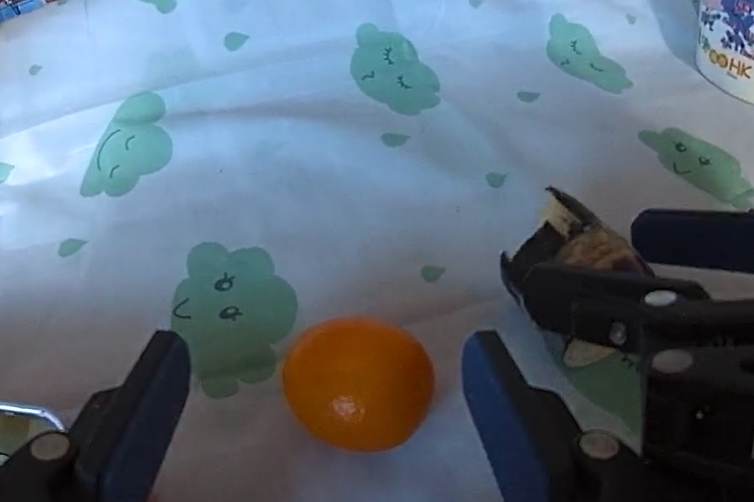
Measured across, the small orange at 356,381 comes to 0.039 m.
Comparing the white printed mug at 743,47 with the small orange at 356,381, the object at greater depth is the white printed mug.
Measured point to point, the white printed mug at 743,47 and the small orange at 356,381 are 0.291 m apart.
